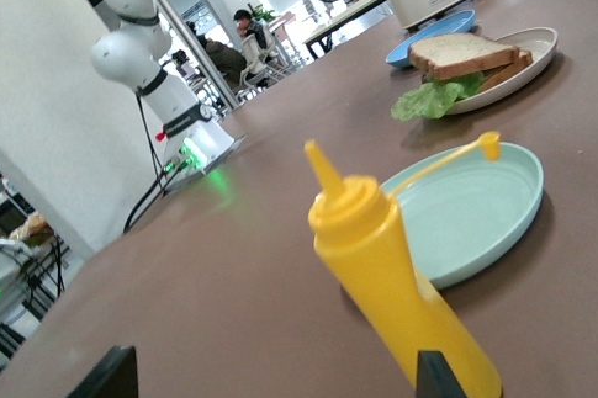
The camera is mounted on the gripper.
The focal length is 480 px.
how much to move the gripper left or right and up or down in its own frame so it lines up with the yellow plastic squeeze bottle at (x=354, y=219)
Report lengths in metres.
0.030 metres to the right / 0.038 metres up
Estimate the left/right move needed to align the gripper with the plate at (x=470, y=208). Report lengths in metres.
0.152 metres to the right
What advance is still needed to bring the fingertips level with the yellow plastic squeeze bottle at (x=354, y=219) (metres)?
0.054 metres
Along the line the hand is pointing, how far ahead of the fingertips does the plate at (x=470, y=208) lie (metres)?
0.257 metres
